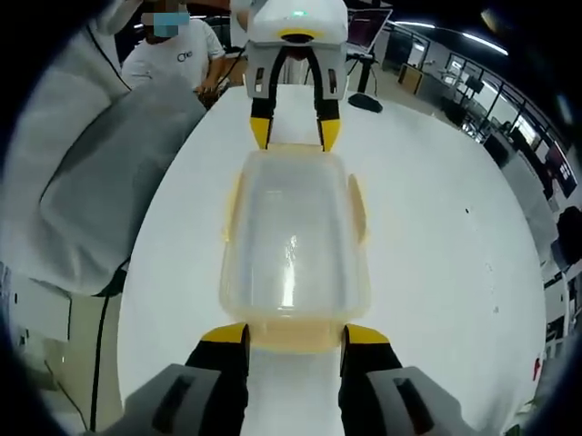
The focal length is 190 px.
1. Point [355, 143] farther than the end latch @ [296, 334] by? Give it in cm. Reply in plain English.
Looks like 22 cm.
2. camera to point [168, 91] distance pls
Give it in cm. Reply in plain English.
It's about 28 cm away.
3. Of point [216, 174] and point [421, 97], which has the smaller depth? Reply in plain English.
Point [216, 174], I think.
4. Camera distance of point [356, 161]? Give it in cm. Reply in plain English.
31 cm.
